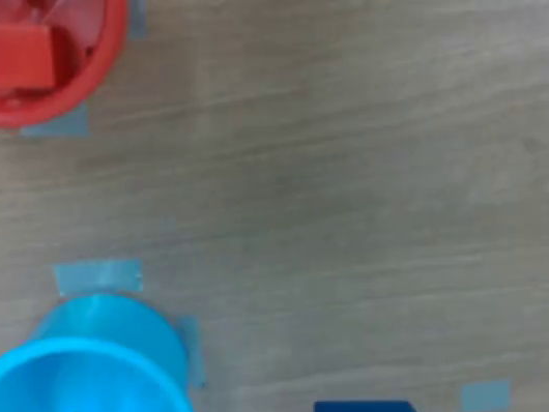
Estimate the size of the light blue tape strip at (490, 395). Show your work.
True size ≈ 2.7 cm
Edge pixels: (461, 399), (510, 394)
Size in the image = √((510 - 461)² + (399 - 394)²) = 49 px
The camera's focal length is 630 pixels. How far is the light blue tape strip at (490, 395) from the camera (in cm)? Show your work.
Distance from the camera = focal length × true size / size in the image = 630 × 2.7 / 49 = 34.7 cm
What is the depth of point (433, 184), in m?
0.319
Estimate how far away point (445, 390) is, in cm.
35.4
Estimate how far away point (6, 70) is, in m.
0.265
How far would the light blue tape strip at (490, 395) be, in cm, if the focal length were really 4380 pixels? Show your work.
Distance from the camera = focal length × true size / size in the image = 4380 × 2.7 / 49 = 241.3 cm
